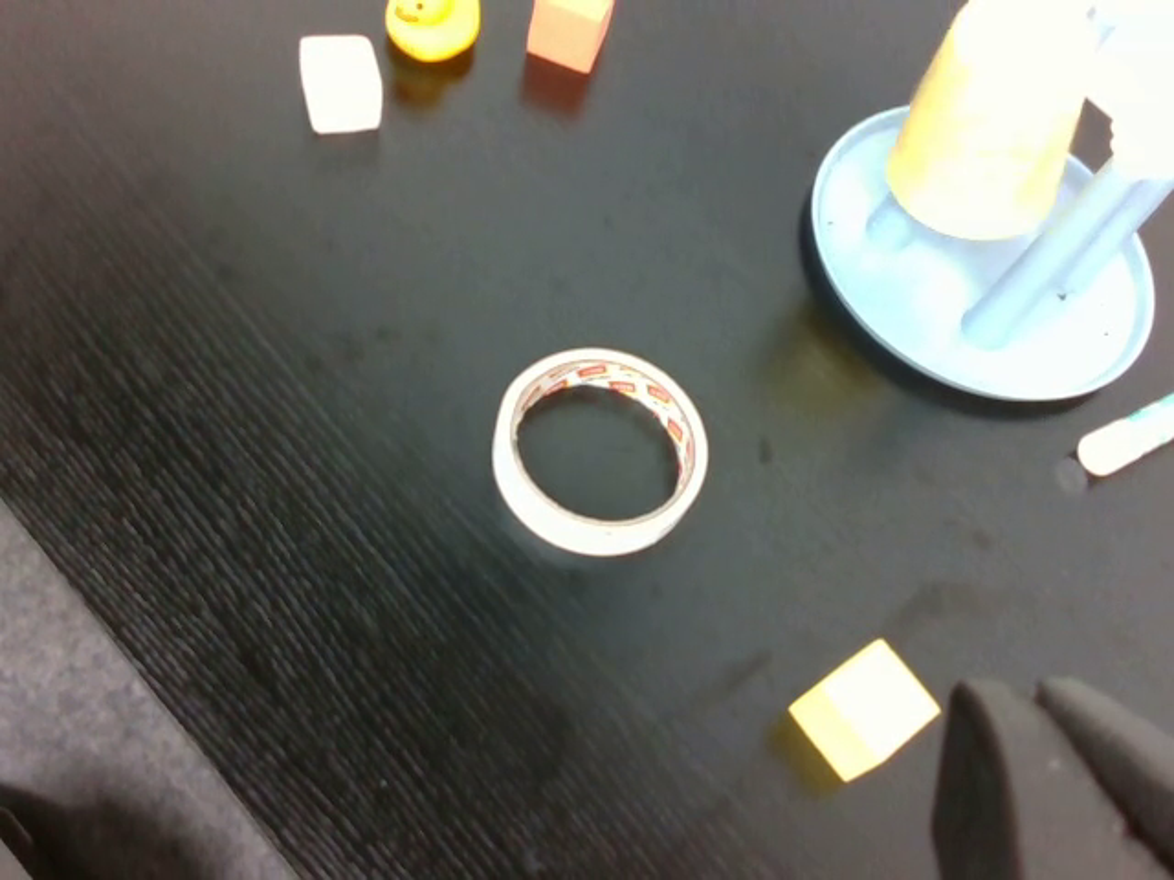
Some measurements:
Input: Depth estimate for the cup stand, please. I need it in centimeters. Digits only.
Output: 56.6
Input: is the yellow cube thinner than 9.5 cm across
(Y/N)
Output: Y.
